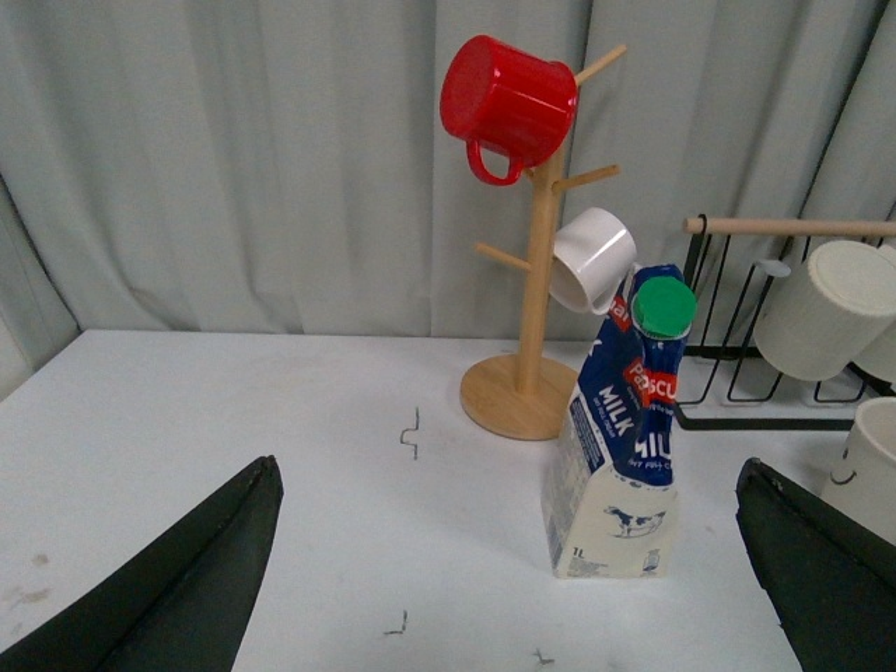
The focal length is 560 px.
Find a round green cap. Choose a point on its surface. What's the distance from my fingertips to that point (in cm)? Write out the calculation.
Where the fingertips would meet: pixel (496, 462), depth ≈ 10.2 cm
Round green cap: pixel (664, 308), depth ≈ 28.0 cm
Forward = object depth - fingertip depth = 28.0 - 10.2 = 17.8 cm
Right of the fingertips ≈ 10.0 cm
Down from the fingertips ≈ -3.9 cm
Total distance = √(forward² + right² + down²) = √(17.8² + 10.0² + (-3.9)²) = 20.8 cm
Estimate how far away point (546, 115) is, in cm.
36.9
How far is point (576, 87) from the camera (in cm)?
37.7
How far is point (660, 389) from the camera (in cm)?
29.1
